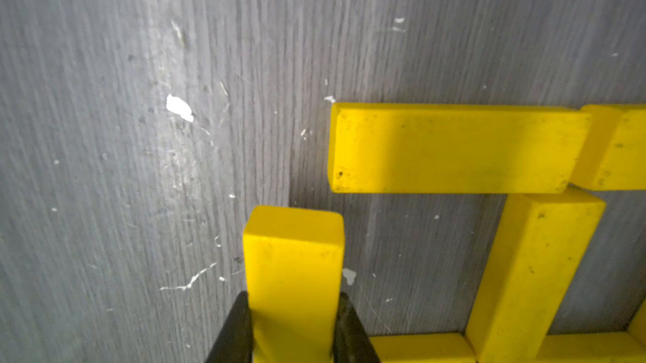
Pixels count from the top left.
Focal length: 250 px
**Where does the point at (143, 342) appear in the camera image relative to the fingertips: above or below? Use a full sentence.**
The point at (143, 342) appears below the fingertips in the camera image.

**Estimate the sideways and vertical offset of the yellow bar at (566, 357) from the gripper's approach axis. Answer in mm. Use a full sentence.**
The sideways and vertical offset from the gripper's axis to the yellow bar at (566, 357) is 137 millimetres to the right and 57 millimetres down.

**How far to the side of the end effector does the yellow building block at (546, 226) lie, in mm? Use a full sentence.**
Measured sideways from the fingers, the position of the yellow building block at (546, 226) is 94 millimetres to the right.

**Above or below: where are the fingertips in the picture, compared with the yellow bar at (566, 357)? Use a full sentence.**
The fingertips appear above the yellow bar at (566, 357) in the picture.

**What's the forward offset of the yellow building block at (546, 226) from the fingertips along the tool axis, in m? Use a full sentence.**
The approach depth from the fingertips to the yellow building block at (546, 226) is about 0.015 metres.

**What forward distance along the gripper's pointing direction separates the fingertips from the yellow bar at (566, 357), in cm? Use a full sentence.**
For the fingertips to be even with the yellow bar at (566, 357), the arm must advance 1.3 centimetres.

